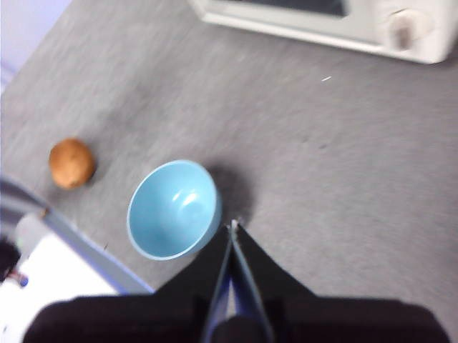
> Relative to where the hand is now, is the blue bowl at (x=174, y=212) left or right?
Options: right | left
left
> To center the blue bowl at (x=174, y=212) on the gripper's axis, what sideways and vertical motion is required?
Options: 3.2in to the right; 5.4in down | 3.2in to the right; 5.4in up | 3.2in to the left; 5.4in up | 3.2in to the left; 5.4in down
3.2in to the left; 5.4in down
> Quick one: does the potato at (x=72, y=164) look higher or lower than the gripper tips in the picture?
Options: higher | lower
higher
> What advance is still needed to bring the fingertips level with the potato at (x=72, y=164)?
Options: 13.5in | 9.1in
13.5in
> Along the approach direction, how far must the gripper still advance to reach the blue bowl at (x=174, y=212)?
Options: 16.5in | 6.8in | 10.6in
10.6in
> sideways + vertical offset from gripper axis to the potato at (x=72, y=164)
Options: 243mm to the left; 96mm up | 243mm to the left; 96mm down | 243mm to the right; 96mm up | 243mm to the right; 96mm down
243mm to the left; 96mm down
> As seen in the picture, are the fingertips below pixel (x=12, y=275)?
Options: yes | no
no
